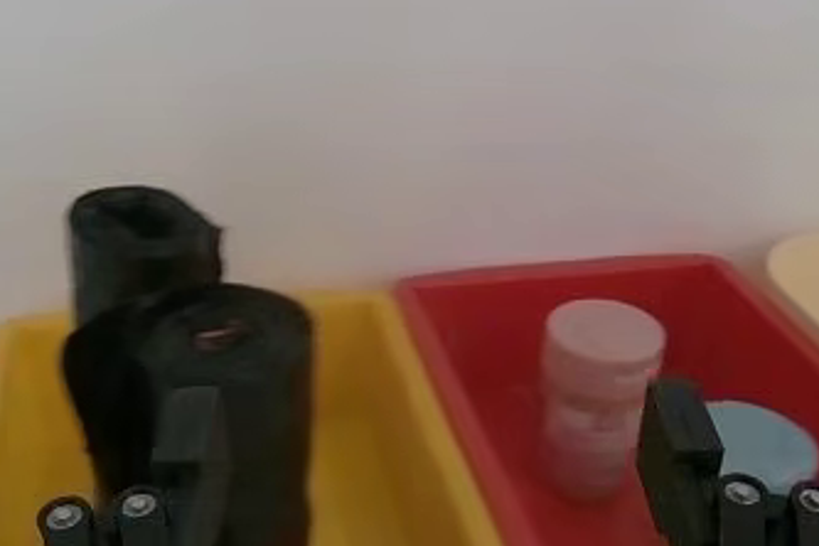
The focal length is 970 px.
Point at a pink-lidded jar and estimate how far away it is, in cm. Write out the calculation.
Pixel: (601, 360)
Edges: (585, 496), (610, 301)
Size in pixels = √((610 - 585)² + (496 - 301)²) = 197 px
Physical size ≈ 9.5 cm
Depth = focal length · physical size / size in pixels = 970 · 9.5 / 197 = 46.8 cm
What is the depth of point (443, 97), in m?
0.43
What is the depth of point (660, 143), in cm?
47.8
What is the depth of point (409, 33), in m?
0.41
